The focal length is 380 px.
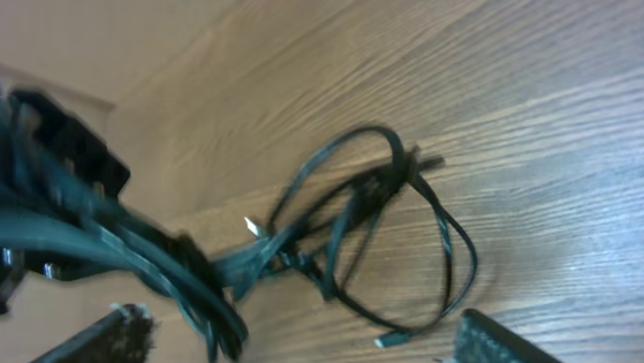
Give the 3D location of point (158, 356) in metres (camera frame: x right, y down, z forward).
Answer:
(-0.281, 0.301, 0.623)

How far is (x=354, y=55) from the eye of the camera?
0.47 m

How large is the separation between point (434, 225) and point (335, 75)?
236 millimetres

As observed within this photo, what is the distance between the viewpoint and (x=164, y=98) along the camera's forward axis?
80.5 cm

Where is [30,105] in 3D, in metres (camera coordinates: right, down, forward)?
(-0.141, -0.037, 0.175)

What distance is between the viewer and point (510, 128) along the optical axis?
0.34m

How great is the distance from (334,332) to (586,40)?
14.06 inches

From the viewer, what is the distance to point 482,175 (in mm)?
342

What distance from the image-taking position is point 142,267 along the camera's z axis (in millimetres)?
137

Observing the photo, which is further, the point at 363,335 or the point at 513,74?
the point at 363,335

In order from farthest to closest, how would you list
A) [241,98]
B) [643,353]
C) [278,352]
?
[241,98] > [278,352] > [643,353]

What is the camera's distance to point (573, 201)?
11.58 inches

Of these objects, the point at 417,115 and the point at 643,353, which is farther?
the point at 417,115

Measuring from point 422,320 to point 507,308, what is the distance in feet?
0.25

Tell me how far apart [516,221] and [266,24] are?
481 millimetres

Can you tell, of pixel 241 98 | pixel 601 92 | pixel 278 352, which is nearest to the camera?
pixel 601 92

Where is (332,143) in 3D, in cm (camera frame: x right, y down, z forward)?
(1.2, -4.7, 46.5)

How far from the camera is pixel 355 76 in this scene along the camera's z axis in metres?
0.46

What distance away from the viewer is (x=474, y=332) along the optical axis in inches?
3.37

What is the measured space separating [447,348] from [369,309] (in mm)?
85

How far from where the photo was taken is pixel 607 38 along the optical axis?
0.30 m

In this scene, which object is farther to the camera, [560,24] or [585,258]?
[560,24]

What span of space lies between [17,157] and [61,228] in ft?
0.13
